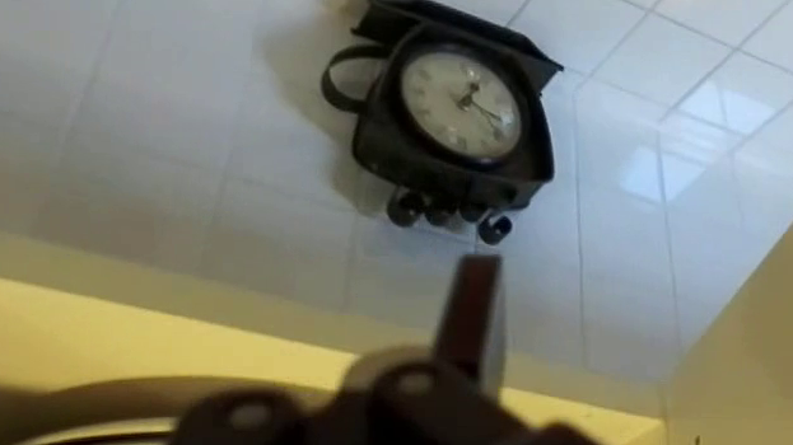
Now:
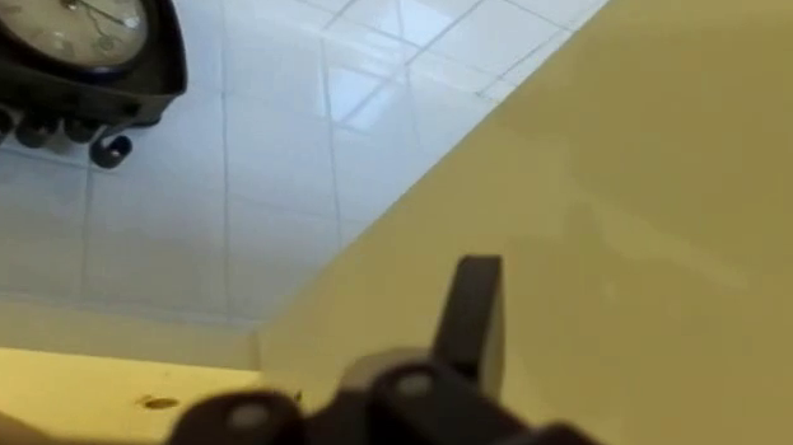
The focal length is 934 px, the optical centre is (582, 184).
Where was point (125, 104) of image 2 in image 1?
[505, 190]
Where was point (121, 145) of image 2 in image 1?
[503, 225]
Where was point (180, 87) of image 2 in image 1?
[548, 174]
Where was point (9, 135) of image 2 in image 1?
[421, 216]
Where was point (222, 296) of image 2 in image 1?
[578, 363]
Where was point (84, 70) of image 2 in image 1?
[474, 161]
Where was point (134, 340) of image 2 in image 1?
[566, 385]
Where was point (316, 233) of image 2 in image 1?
[655, 309]
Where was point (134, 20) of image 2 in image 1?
[509, 118]
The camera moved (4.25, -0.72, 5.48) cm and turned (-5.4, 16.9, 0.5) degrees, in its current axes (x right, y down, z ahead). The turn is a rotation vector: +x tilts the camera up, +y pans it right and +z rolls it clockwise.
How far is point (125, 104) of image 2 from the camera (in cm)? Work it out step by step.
Match in image 1: (505, 190)
Lens distortion: small
Corrected for the turn = (505, 190) rotated by (5.4, -16.9, -0.5) degrees = (210, 100)
Disparity in x = 210 - 125 = 85 px
Pixels from centre = 210 - 582 = -372 px
Depth = (focal length × move right - pixels from centre × move ahead) / disparity = (934 × 4.25 - (-372) × 5.48) / 85 = (3969.5 - (-2038.56)) / 85 = 6008.06 / 85 = 70.7 cm
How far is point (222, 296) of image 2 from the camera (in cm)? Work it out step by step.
Match in image 1: (578, 363)
Lens distortion: small
Corrected for the turn = (578, 363) rotated by (5.4, -16.9, -0.5) degrees = (297, 280)
Disparity in x = 297 - 222 = 75 px
Pixels from centre = 297 - 582 = -285 px
Depth = (focal length × move right - pixels from centre × move ahead) / disparity = (934 × 4.25 - (-285) × 5.48) / 75 = (3969.5 - (-1561.8)) / 75 = 5531.3 / 75 = 73.8 cm
